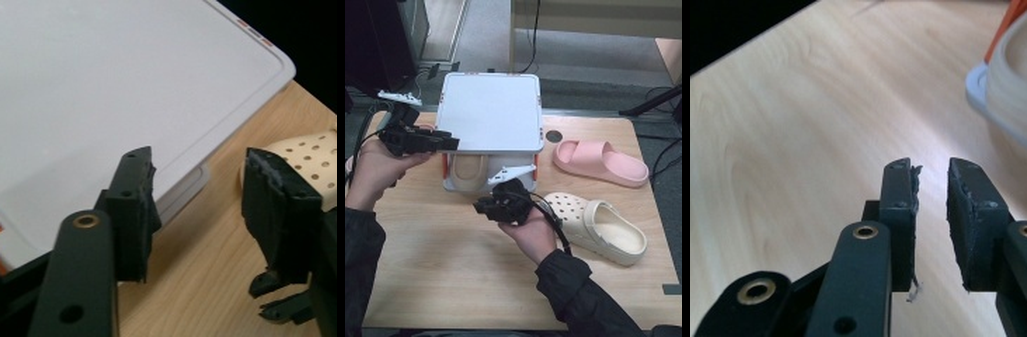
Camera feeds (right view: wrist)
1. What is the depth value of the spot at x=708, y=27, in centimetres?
41.5 cm
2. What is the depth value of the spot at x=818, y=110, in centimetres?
29.0 cm
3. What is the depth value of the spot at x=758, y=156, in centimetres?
28.4 cm
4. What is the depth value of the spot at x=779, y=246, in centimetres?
22.9 cm
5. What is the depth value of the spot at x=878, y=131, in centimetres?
25.2 cm
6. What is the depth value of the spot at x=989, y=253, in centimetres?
7.4 cm
